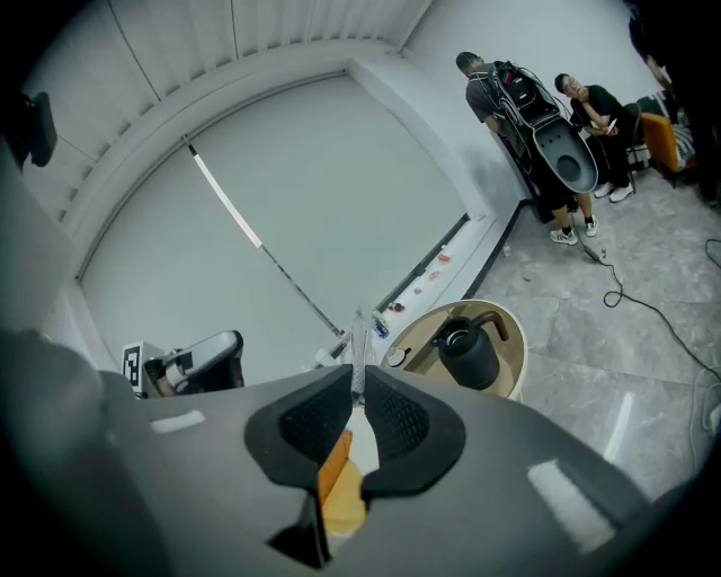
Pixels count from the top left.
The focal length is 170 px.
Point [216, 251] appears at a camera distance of 90.7 cm.
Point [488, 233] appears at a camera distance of 136.8 cm.
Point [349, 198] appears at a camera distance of 117.5 cm.
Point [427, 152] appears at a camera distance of 141.1 cm.
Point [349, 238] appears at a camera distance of 117.8 cm.
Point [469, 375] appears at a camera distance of 35.2 cm.
